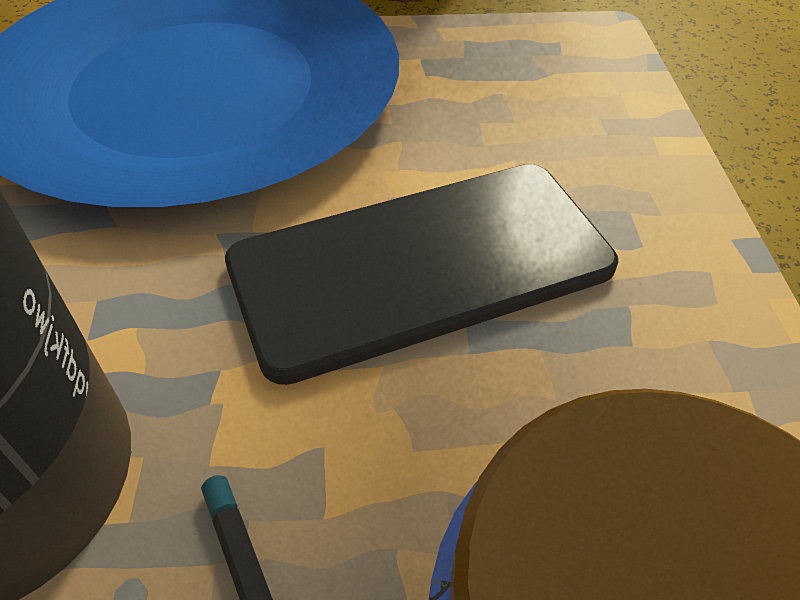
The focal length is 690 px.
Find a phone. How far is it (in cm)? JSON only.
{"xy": [411, 270], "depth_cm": 25.9}
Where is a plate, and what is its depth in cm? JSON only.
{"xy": [186, 95], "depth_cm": 33.8}
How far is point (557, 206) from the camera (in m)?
0.283
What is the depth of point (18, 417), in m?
0.157
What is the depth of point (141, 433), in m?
0.224
